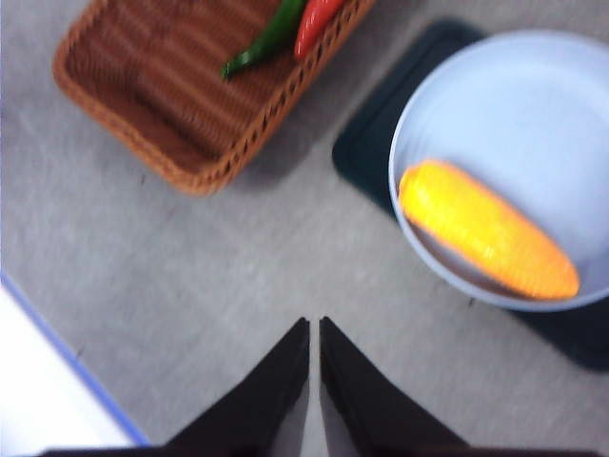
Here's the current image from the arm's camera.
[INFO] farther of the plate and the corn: the plate
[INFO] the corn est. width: 0.049 meters
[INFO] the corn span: 0.140 meters
